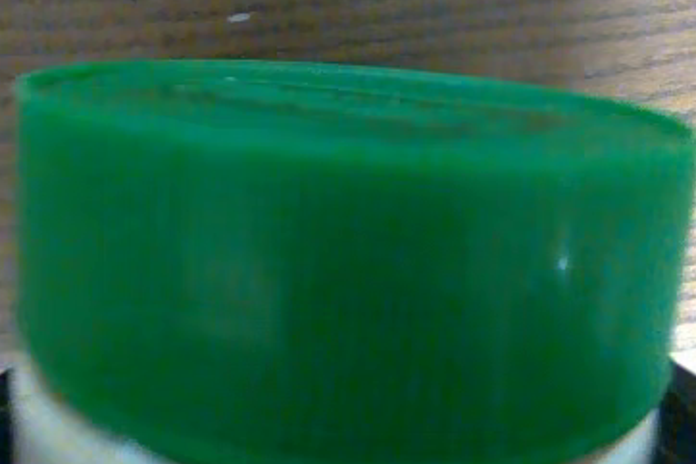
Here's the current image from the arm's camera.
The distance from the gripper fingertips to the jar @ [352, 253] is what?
~2.3 centimeters.
